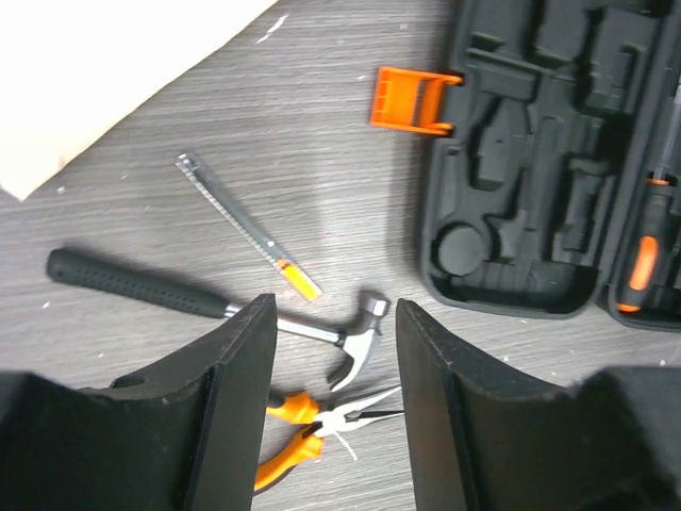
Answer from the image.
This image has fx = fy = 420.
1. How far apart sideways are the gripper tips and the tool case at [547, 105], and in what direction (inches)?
Right 5.7 in
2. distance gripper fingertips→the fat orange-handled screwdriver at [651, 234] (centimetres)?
~27.9 cm
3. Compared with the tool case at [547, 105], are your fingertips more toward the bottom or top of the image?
Bottom
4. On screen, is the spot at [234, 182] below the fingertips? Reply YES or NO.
NO
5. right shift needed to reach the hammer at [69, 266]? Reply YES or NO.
NO
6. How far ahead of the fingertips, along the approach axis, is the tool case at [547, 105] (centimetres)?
~18.4 cm
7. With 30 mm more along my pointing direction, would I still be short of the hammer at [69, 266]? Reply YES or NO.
YES
